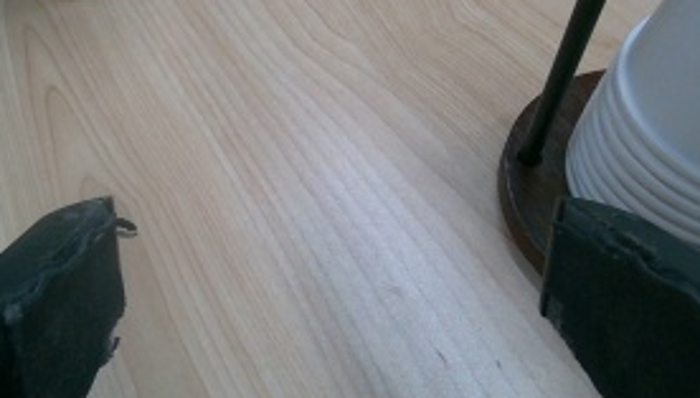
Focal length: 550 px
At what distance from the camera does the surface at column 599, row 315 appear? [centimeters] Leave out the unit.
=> 8.8
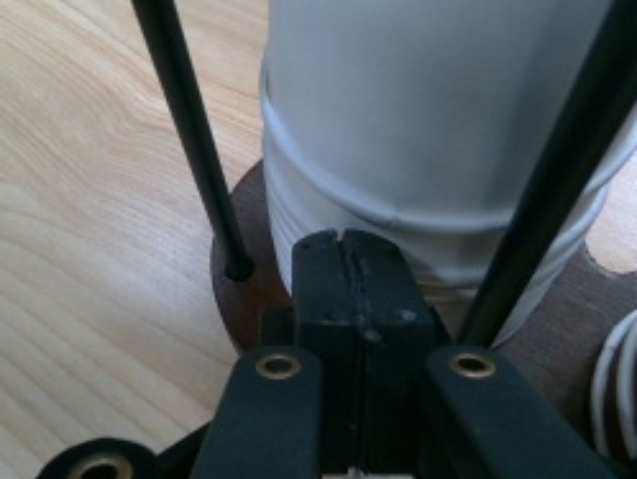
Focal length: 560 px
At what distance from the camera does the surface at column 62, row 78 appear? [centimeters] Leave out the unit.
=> 22.4
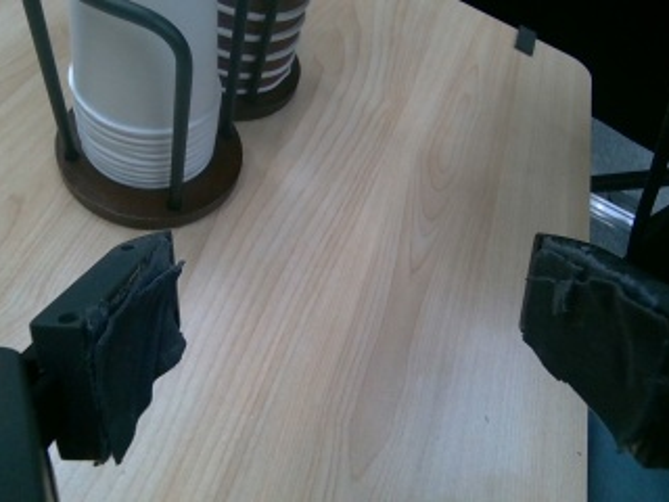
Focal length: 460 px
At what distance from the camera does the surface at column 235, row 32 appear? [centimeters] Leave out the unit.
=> 22.6
